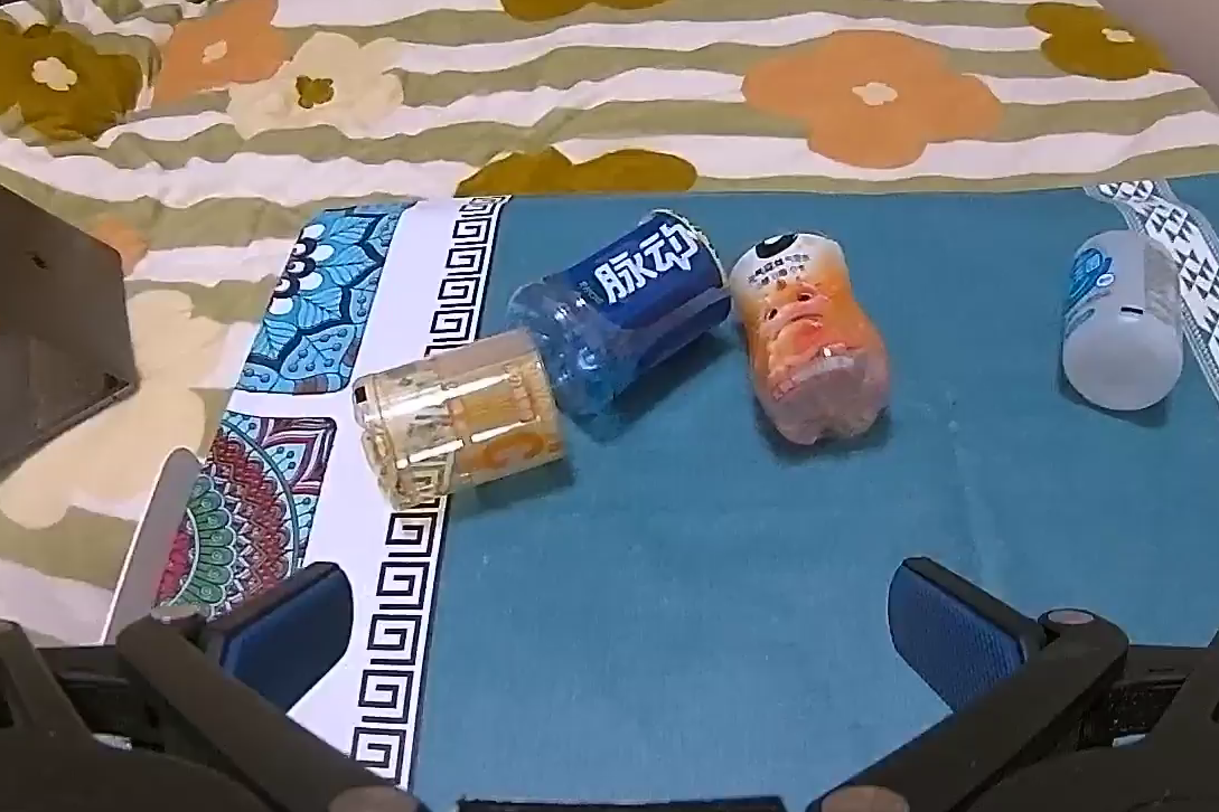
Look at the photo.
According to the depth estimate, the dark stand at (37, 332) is 59.9cm from the camera.
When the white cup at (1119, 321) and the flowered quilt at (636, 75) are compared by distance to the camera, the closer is the white cup.
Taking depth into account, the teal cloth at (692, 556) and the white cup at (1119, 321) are 21.7cm apart.
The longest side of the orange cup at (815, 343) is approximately 9.5cm.
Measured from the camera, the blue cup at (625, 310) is 35.0cm away.
